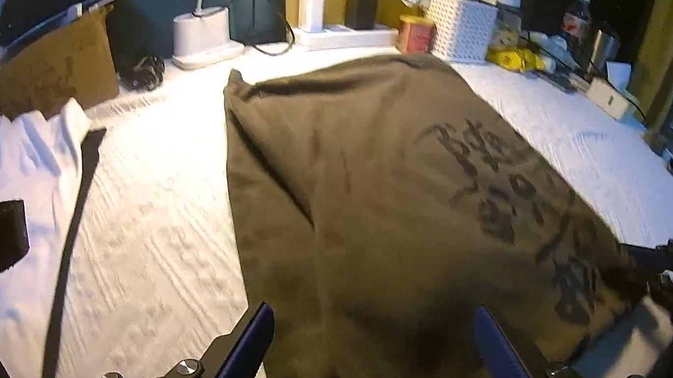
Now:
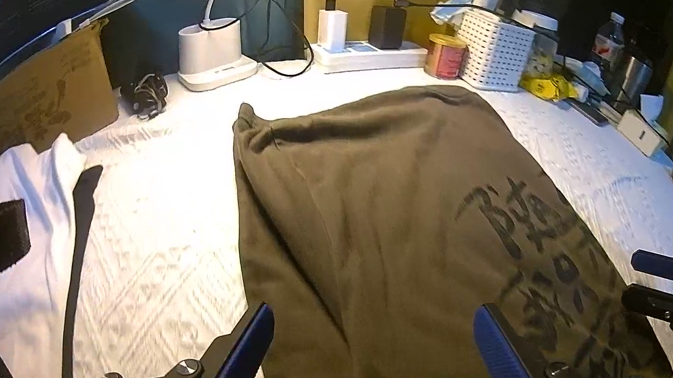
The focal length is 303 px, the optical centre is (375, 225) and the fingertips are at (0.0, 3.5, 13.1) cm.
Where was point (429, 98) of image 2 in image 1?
[395, 62]
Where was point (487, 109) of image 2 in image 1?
[449, 71]
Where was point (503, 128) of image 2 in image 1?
[464, 85]
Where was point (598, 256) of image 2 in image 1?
[555, 180]
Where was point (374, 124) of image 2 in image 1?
[346, 81]
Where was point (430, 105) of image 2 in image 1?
[396, 67]
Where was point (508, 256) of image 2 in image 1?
[464, 172]
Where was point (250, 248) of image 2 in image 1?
[236, 165]
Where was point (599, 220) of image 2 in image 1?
[561, 160]
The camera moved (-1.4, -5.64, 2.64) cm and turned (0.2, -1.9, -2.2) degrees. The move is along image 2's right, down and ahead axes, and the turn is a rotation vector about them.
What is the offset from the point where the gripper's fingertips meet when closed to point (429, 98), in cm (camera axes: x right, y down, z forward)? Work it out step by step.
In image 1: (395, 62)
Lens distortion: too large to triangulate
Depth ~ 29.5 cm
Right of the camera ~ 5.7 cm
Down from the camera ~ -13.4 cm
From the fingertips = (right, down, depth) - fingertips = (5.7, -13.4, 29.5) - (0.0, 3.5, 13.1) = (5.7, -16.9, 16.4) cm
Would the fingertips close on that exact spot? no
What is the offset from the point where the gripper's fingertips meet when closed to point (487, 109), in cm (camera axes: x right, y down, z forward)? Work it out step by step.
In image 1: (449, 71)
Lens distortion: too large to triangulate
Depth ~ 30.0 cm
Right of the camera ~ 12.3 cm
Down from the camera ~ -12.9 cm
From the fingertips = (right, down, depth) - fingertips = (12.3, -12.9, 30.0) - (0.0, 3.5, 13.1) = (12.3, -16.4, 16.9) cm
Would the fingertips close on that exact spot? no
